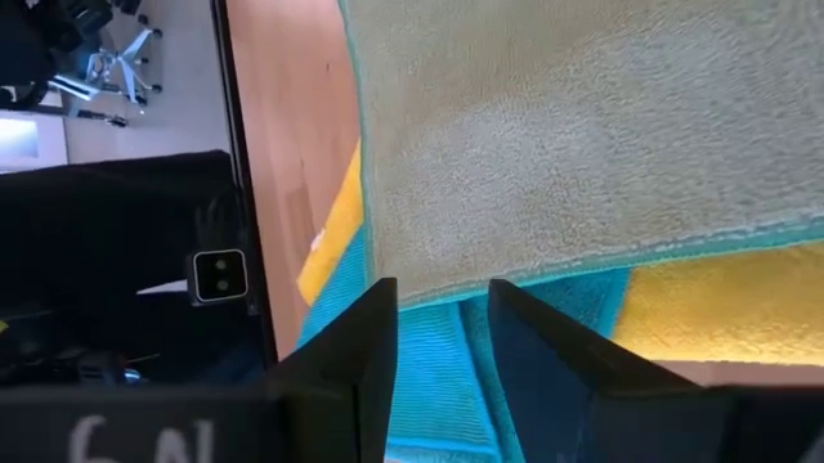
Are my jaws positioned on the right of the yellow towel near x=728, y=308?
No
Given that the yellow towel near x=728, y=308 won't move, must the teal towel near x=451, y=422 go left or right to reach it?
Right
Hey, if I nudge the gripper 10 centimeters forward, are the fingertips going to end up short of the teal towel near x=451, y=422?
No
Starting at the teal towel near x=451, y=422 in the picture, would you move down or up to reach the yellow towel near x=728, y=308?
Up
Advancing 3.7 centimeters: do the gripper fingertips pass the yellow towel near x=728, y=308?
Yes
